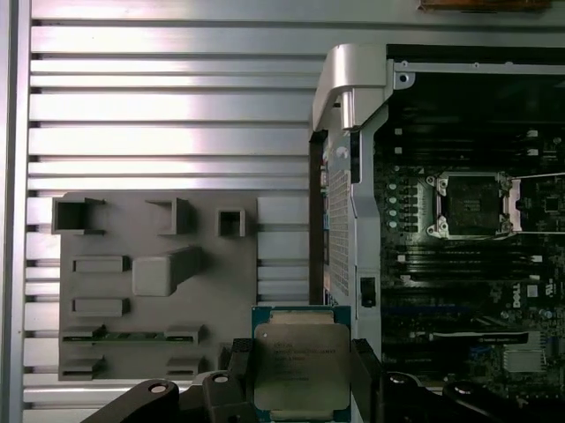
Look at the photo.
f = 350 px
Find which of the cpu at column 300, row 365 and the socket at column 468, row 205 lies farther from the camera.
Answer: the socket
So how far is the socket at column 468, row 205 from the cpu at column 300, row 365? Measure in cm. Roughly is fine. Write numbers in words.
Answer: thirty-one centimetres
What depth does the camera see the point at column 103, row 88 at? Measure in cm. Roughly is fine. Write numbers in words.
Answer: forty centimetres
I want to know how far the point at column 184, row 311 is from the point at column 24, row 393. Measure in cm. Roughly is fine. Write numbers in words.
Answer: twenty centimetres
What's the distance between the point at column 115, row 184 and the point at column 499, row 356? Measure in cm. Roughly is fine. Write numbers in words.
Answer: forty-seven centimetres
